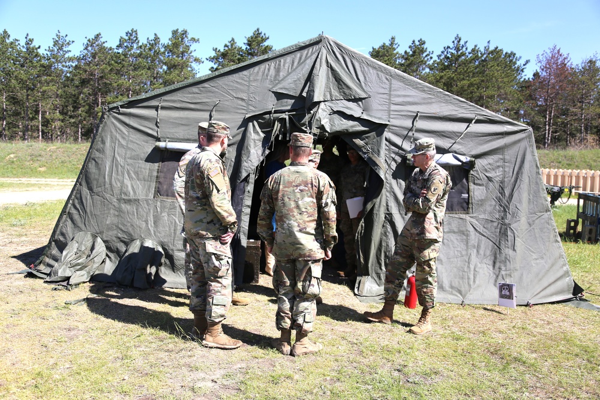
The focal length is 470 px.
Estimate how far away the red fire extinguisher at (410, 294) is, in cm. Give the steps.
Opposite edges: (414, 275), (409, 308)
Real size ≈ 40.7 cm
Size in the image = sqrt((414 - 409)^2 + (308 - 275)^2) = 33 px
Depth = focal length * real size / size in the image = 470 * 40.7 / 33 = 579.7 cm
